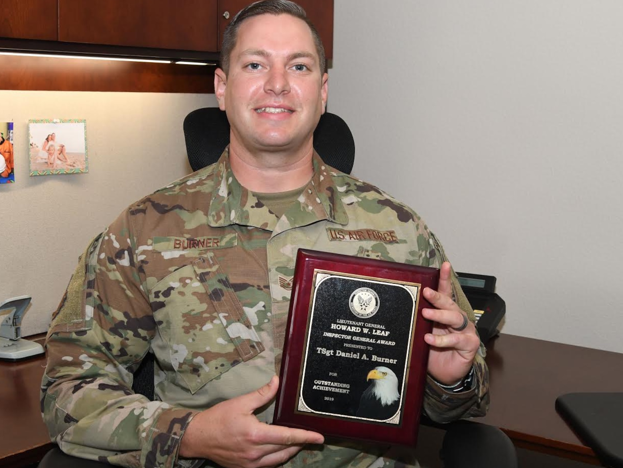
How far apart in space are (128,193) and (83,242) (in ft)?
0.72

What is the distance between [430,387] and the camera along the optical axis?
1.35 m

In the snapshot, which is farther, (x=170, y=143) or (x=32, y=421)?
(x=170, y=143)

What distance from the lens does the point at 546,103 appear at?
217 cm

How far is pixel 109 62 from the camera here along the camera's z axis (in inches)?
86.9

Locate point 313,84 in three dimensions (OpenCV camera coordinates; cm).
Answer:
(0, -30, 147)

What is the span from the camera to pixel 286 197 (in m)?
1.50

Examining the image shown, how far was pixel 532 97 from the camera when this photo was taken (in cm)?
220

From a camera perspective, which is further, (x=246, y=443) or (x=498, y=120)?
(x=498, y=120)

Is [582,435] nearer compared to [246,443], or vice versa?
[246,443]

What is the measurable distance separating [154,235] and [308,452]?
19.6 inches

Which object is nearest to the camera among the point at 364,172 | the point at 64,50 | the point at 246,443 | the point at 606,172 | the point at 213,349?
the point at 246,443

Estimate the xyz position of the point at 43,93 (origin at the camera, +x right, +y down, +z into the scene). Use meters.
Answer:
(-0.75, -0.39, 2.06)

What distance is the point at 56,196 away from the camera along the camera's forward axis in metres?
2.13

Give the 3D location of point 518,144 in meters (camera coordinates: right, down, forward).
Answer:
(0.63, -0.27, 2.24)

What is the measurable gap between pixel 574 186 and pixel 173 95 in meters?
1.30

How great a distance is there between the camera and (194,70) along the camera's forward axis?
247 centimetres

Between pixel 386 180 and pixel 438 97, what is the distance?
1.13 ft

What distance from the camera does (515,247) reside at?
89.9 inches

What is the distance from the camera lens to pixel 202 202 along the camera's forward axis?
148 cm

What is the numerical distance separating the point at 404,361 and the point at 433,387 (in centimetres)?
16

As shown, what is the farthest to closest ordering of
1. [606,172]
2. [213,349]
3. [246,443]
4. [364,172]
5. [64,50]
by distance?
[364,172] > [606,172] > [64,50] > [213,349] > [246,443]

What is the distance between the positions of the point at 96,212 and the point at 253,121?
3.25ft
